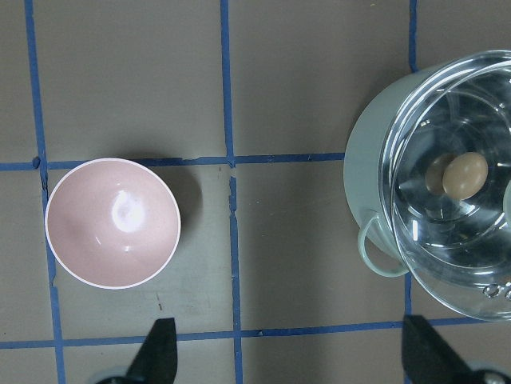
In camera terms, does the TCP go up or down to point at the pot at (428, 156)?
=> Up.
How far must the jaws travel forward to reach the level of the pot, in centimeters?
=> Approx. 31 centimeters.
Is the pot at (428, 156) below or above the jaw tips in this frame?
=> Above.
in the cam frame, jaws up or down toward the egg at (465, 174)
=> Up.
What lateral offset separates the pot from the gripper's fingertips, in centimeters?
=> Right: 20 centimeters.
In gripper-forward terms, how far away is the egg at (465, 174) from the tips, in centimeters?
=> Approx. 27 centimeters.
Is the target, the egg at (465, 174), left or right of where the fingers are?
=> Right.
